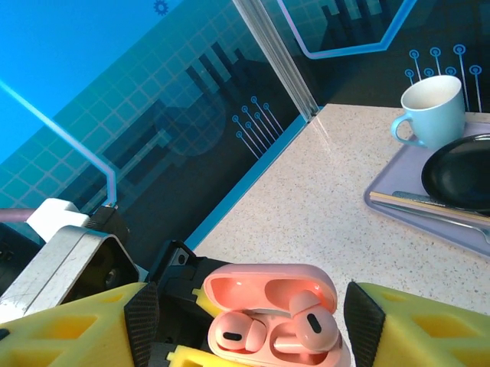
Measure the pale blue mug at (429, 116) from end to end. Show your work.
Physical span: about 11.6 cm
Endpoints: (423, 146), (438, 75)
Span in the image = sqrt((438 - 423)^2 + (146 - 75)^2) = 73 px
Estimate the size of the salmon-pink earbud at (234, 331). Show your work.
Physical span: about 2.3 cm
Endpoints: (216, 325), (264, 341)
Span in the image = sqrt((264 - 216)^2 + (341 - 325)^2) = 51 px
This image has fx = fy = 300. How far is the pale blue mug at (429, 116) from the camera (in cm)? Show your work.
Distance from the camera = focal length * physical span / span in the image = 300 * 11.6 / 73 = 47.7 cm
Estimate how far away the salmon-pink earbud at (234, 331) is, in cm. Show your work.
Distance from the camera = focal length * physical span / span in the image = 300 * 2.3 / 51 = 13.5 cm
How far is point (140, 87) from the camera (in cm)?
64.5
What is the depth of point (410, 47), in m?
0.526
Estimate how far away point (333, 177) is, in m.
0.621
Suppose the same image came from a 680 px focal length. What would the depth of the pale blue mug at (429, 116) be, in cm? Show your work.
Distance from the camera = focal length * physical span / span in the image = 680 * 11.6 / 73 = 108.1 cm
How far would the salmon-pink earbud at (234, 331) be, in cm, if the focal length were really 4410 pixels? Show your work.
Distance from the camera = focal length * physical span / span in the image = 4410 * 2.3 / 51 = 198.9 cm
